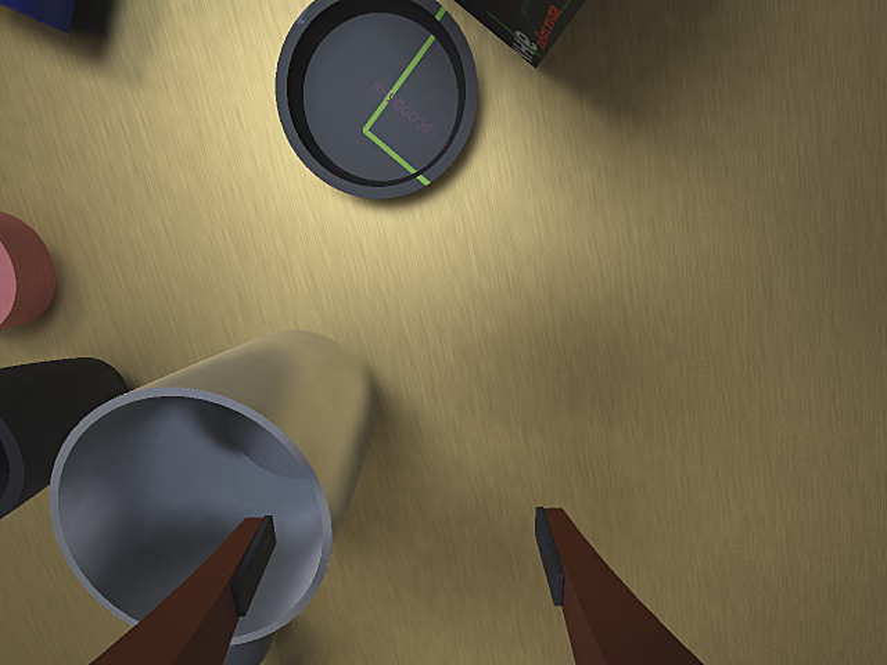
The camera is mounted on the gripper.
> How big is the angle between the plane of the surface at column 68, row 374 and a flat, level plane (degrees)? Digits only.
82
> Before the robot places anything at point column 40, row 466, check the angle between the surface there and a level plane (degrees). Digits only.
88
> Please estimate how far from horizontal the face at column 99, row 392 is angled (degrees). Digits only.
81
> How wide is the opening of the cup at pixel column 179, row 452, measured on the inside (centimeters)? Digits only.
7.2
